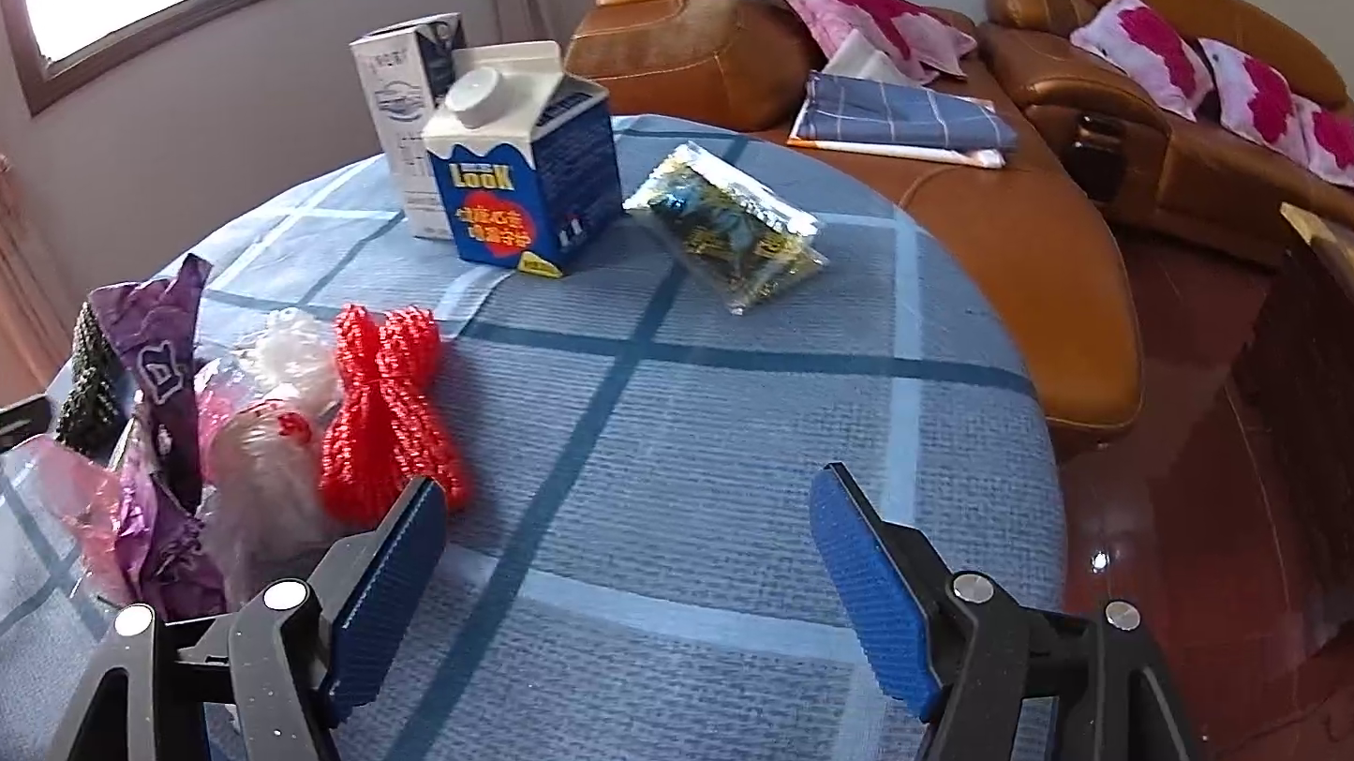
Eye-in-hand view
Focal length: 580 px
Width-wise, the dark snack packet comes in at 2 in.
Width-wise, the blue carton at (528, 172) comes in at 4 in.
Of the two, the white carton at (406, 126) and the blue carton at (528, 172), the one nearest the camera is the blue carton.
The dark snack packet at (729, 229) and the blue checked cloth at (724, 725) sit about 8 in from each other.
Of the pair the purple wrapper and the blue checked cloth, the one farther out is the purple wrapper.
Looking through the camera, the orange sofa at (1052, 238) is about 24 in away.
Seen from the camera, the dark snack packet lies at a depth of 10 in.
